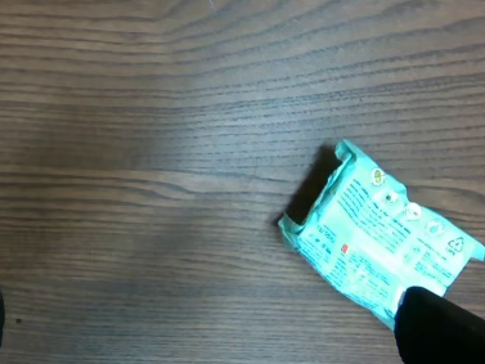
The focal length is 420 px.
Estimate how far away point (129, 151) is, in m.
0.27
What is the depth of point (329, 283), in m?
0.27
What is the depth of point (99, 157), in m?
0.27
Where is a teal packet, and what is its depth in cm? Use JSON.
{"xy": [376, 241], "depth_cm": 25.0}
